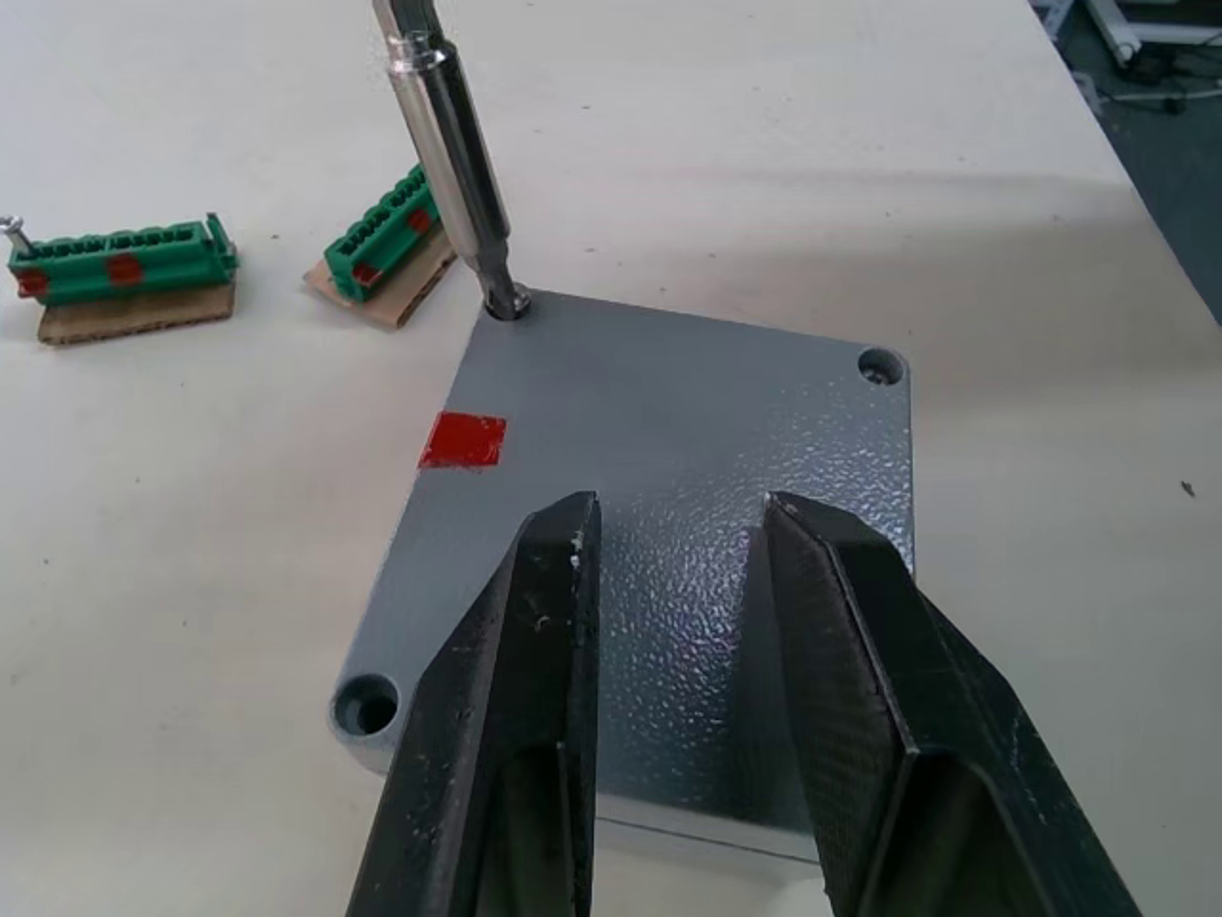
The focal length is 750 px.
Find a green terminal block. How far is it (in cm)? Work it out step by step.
Location: (384, 237)
Edges: (365, 214), (405, 254)
Apparent size = √((405 − 365)² + (254 − 214)²) = 57 px
True size ≈ 1.4 cm
Distance = focal length × true size / apparent size = 750 × 1.4 / 57 = 18.4 cm
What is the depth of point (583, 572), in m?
0.077
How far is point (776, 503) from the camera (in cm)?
9.6
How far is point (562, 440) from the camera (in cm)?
11.7
